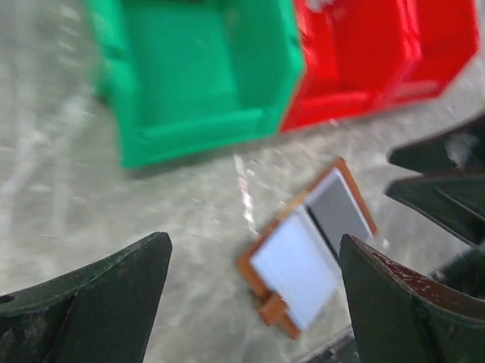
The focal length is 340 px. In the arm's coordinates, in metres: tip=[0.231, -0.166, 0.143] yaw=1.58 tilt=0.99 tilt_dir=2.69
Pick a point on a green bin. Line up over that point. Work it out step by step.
Green bin: at (199, 75)
Spot straight below the gripper: (174, 220)
Gap right in the image: about 0.019 m
Gap up in the image: about 0.113 m
Image right, in the arm's axes = (cos(yaw), sin(yaw)) = (cos(1.58), sin(1.58)) = (-0.009, 1.000)
Image up, in the arm's axes = (-sin(yaw), cos(yaw)) = (-1.000, -0.009)
Move = gap right * image right + gap up * image up = 0.019 * (-0.009, 1.000) + 0.113 * (-1.000, -0.009) = (-0.113, 0.018) m
Target = tip + move = (0.231, -0.166) + (-0.113, 0.018) = (0.118, -0.148) m
Length of the move = sqrt((-0.113)^2 + 0.018^2) = 0.114 m
Lined up already (within 0.02 m)? 0.114 >= 0.02, so no
